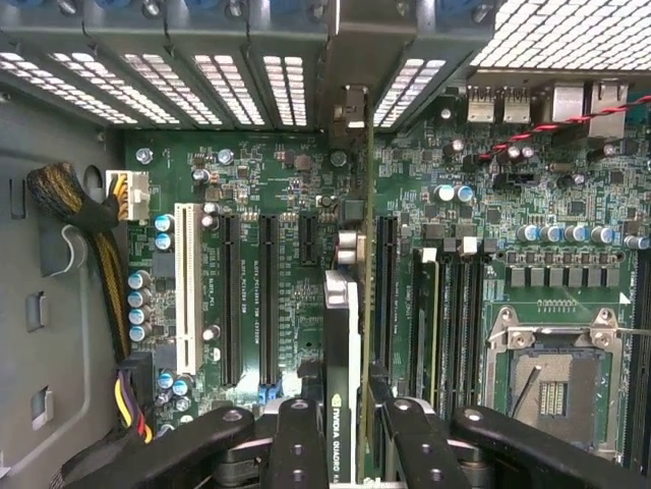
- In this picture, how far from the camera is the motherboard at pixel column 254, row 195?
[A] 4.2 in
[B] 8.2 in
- [B]
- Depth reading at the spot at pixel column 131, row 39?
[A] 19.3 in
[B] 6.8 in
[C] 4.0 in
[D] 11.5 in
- [C]
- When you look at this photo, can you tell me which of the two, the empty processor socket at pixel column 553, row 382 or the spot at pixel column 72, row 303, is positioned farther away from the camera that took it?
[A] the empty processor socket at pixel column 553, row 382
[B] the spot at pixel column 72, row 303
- [A]
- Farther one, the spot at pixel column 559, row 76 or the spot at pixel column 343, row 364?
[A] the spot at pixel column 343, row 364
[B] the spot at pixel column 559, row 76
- [B]
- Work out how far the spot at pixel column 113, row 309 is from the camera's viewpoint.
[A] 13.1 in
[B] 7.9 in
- [B]
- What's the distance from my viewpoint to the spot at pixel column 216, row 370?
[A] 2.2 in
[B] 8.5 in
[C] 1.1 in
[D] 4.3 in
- [B]
